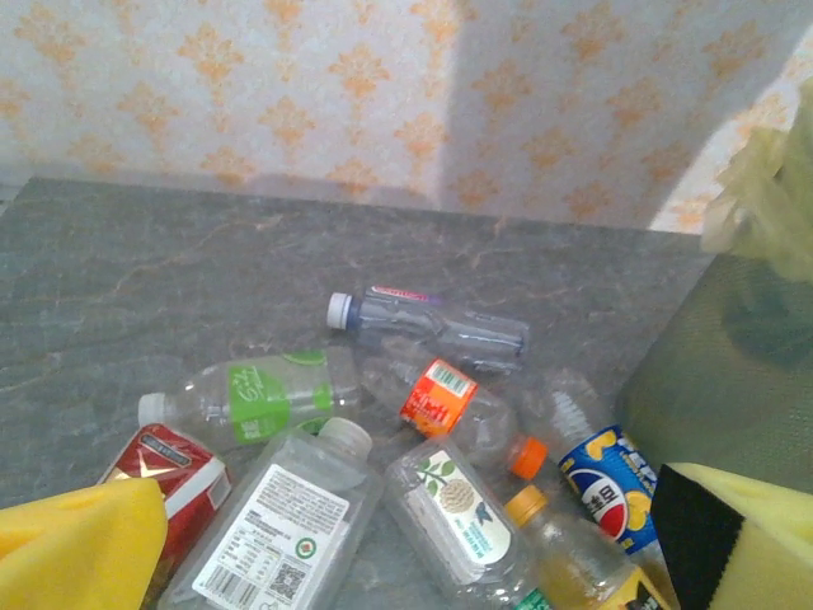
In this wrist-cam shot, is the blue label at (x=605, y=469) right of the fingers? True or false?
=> True.
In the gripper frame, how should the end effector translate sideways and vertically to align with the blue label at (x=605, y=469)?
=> 144 millimetres to the right, then 192 millimetres down.
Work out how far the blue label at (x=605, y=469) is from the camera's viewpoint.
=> 361 millimetres.
